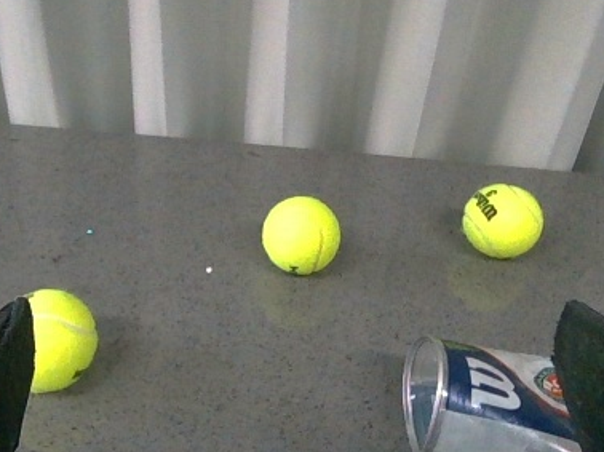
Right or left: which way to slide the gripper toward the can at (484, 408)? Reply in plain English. The side of the gripper that the can at (484, 408) is on is the right.
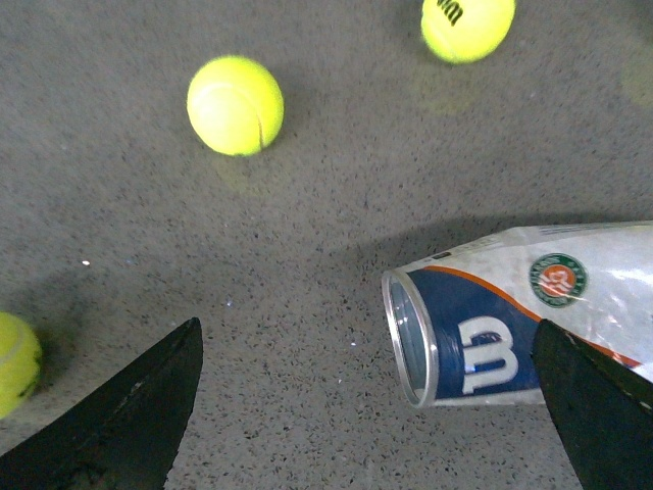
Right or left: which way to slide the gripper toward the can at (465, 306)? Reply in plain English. The side of the gripper that the can at (465, 306) is on is the right.
